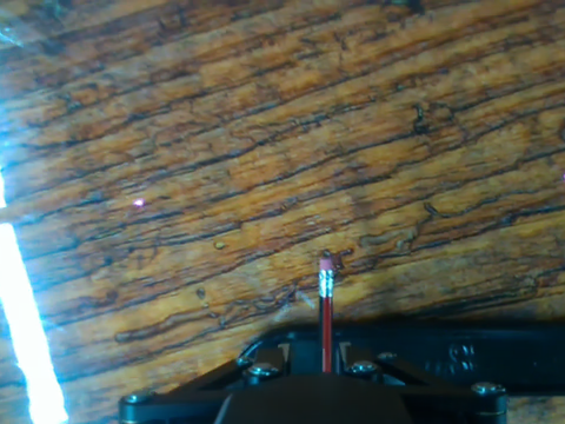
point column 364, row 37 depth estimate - 329 mm
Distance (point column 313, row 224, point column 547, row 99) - 169 mm
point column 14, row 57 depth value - 340 mm
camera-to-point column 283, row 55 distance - 332 mm
